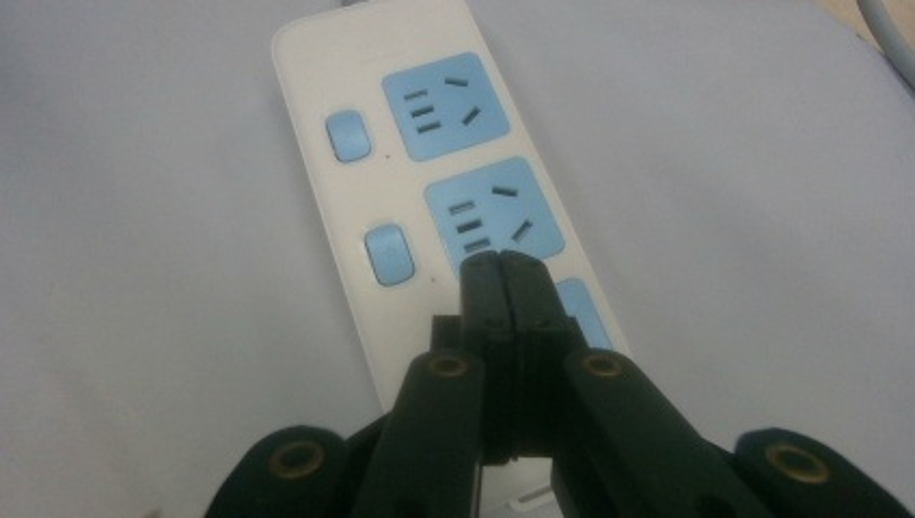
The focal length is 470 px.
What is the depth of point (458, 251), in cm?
13.9
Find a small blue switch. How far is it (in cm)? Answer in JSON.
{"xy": [385, 242], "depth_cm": 13.9}
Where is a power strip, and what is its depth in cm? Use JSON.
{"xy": [436, 191], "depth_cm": 14.4}
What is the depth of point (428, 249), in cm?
13.9
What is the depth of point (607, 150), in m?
0.185
